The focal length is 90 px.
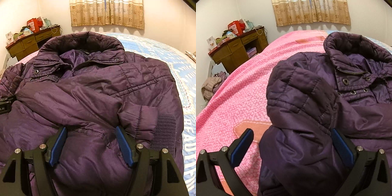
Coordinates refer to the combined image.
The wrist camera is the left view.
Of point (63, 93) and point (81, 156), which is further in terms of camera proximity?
point (63, 93)

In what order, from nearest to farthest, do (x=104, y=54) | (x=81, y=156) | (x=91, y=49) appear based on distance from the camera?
(x=81, y=156) → (x=104, y=54) → (x=91, y=49)

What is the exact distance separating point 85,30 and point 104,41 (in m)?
1.680

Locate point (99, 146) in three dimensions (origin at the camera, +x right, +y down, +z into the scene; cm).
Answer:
(0.3, 5.1, 9.0)

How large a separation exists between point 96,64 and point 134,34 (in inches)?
65.44

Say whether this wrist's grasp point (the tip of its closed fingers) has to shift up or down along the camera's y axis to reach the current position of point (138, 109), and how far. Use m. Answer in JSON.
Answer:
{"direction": "up", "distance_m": 0.031}

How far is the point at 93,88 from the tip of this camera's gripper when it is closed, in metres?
0.059

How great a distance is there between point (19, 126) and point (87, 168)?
0.117 meters

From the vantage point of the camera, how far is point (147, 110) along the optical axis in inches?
4.22

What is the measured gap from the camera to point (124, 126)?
105 millimetres

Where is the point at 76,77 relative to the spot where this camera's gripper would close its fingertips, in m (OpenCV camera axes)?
(-0.024, -0.078, 0.017)

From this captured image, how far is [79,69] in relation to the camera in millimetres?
184

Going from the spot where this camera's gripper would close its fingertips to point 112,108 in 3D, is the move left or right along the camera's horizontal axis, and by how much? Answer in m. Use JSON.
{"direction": "right", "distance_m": 0.026}

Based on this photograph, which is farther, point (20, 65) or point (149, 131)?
point (20, 65)

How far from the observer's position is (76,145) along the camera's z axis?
0.088 meters

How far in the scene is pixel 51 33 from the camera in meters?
1.237

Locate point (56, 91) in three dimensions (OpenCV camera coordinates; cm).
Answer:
(-6.0, -1.0, 12.5)

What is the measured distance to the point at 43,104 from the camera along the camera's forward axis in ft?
0.373

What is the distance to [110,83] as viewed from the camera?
0.126 metres

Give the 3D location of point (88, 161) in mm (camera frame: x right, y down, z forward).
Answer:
(-8, 61, 75)

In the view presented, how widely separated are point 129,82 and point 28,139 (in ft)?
0.529

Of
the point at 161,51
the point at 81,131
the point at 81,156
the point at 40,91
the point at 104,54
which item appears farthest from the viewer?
the point at 161,51

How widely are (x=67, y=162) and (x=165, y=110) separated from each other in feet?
0.450

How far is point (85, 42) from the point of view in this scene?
24.3cm

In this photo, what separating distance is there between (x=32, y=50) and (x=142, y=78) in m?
1.499

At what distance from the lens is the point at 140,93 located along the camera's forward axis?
121 mm

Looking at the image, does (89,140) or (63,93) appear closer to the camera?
(89,140)
